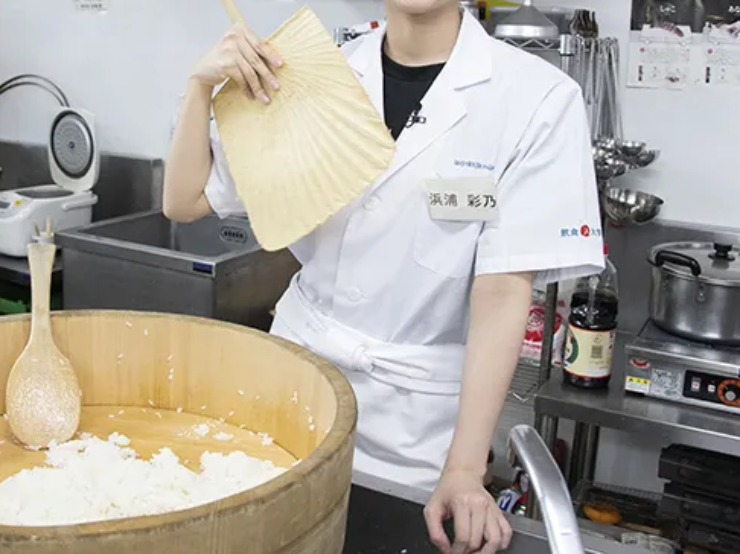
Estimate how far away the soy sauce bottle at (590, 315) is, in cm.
188.3
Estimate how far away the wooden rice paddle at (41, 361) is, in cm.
100.5
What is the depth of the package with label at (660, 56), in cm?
214.6
